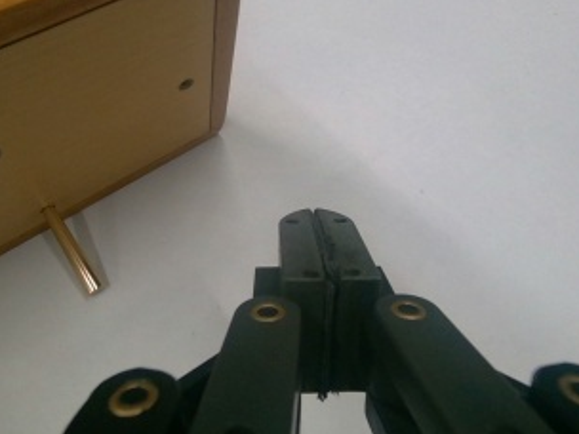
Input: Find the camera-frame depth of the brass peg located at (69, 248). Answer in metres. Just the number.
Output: 0.164
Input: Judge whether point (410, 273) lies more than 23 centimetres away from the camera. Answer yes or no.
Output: No
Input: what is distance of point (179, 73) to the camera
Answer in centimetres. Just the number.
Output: 14.5
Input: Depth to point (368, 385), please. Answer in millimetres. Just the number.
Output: 76
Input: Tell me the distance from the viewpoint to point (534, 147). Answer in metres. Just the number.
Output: 0.196
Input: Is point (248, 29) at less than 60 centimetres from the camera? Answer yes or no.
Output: Yes
